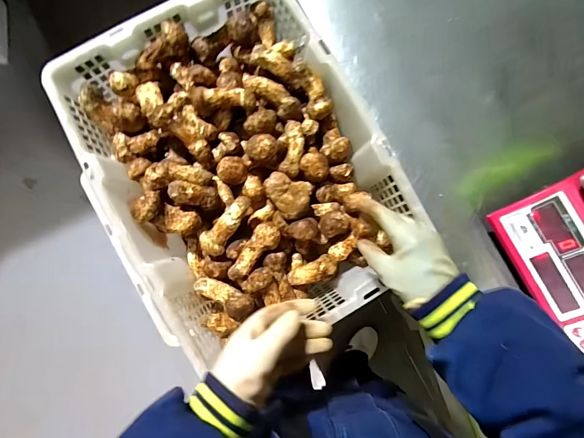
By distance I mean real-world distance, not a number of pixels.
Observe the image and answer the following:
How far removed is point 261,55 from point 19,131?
4.274 feet

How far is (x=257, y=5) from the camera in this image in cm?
51.0

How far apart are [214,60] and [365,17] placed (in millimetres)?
237

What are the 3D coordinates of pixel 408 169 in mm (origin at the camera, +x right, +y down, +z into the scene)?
(171, -73, 498)

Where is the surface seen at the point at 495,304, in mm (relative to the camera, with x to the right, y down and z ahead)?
(182, 77, 304)

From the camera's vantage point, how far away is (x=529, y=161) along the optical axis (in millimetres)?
516

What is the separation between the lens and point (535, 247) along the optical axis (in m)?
0.446

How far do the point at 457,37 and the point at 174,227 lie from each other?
499 millimetres

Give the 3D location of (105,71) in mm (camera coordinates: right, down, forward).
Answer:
(-272, -216, 495)

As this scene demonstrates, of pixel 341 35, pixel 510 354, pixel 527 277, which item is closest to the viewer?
pixel 510 354

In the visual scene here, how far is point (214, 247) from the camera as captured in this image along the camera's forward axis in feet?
1.560

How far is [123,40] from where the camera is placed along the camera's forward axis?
1.499ft

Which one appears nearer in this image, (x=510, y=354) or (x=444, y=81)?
(x=510, y=354)

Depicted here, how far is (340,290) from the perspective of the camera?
0.488m

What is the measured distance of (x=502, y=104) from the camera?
50.3 cm

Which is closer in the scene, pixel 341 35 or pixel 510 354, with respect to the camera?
pixel 510 354

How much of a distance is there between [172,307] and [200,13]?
407 mm

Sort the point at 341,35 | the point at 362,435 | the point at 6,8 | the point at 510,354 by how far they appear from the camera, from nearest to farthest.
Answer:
the point at 510,354 → the point at 362,435 → the point at 341,35 → the point at 6,8

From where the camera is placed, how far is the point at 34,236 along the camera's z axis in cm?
143.2

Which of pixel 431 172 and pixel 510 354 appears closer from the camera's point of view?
pixel 510 354

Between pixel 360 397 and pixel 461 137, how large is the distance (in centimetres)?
40.0

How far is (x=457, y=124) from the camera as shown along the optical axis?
500mm

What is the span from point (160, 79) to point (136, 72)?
0.036 meters
